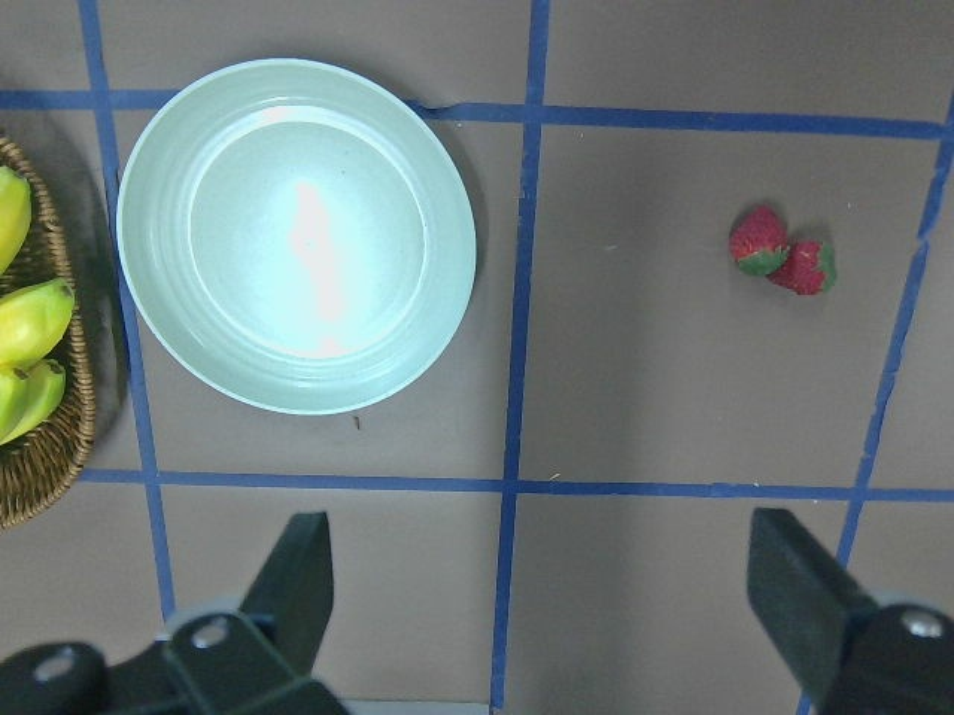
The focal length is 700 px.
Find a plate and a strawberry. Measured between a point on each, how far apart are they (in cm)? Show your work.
Plate: at (295, 219), depth: about 39.8 cm
Strawberry: at (756, 242), depth: about 38.9 cm
Gap across the image: about 26.0 cm
Depth gap = 39.8 - 38.9 = 0.9 cm
Straight-line distance = sqrt(gap across the image^2 + depth gap^2) = sqrt(26.0^2 + 0.9^2) = 26.0 cm
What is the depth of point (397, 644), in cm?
51.4
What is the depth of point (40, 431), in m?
0.429
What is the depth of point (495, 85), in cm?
38.1
